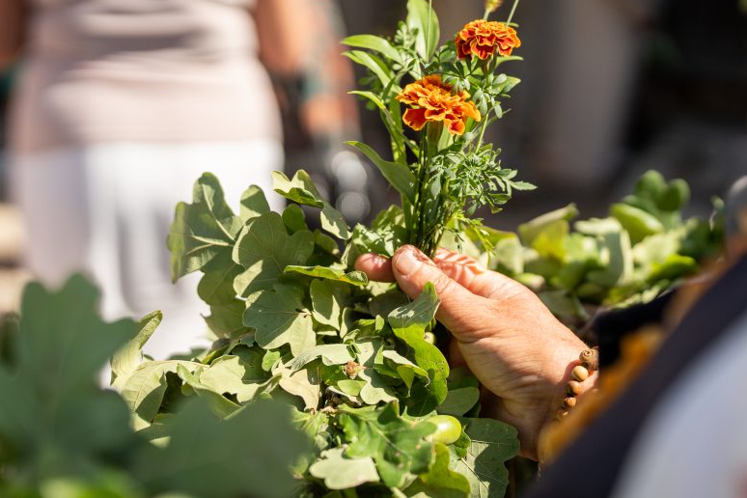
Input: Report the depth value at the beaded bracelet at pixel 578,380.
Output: 0.882 metres
